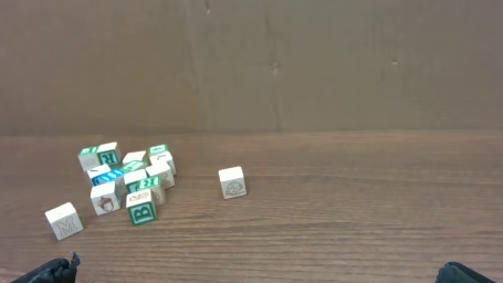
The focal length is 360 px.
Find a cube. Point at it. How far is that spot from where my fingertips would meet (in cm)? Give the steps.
Where the fingertips would meet: pixel (263, 279), depth: about 9.5 cm
Cube: pixel (62, 216), depth: about 43.2 cm
Forward = object depth - fingertip depth = 43.2 - 9.5 = 33.7 cm
Right of the fingertips: about -24.5 cm
Down from the fingertips: about 4.8 cm
Straight-line distance = sqrt(forward^2 + right^2 + down^2) = sqrt(33.7^2 + (-24.5)^2 + 4.8^2) = 41.9 cm
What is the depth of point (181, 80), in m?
0.667
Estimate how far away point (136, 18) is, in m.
0.636
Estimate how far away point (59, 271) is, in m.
0.087
